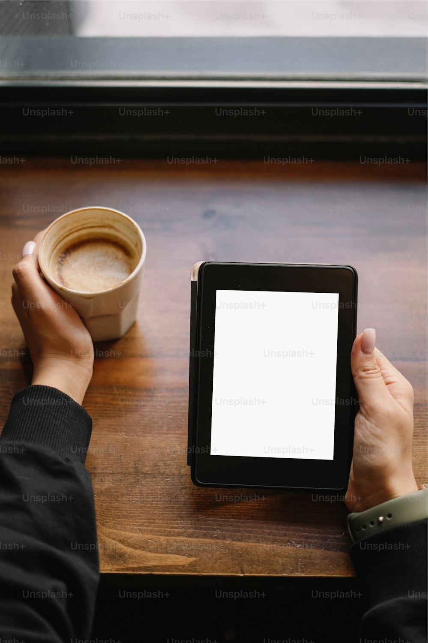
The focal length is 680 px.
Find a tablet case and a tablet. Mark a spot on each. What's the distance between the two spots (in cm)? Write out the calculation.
Tablet case: pixel (193, 359), depth: about 51.0 cm
Tablet: pixel (272, 375), depth: about 50.3 cm
Gap in the image plane: about 6.0 cm
Depth gap = 51.0 - 50.3 = 0.7 cm
Distance = sqrt(gap in the image plane^2 + depth gap^2) = sqrt(6.0^2 + 0.7^2) = 6.0 cm
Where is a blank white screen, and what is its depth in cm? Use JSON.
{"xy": [274, 374], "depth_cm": 50.4}
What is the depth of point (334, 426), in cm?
49.8
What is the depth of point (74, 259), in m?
0.53
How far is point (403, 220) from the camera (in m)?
0.61
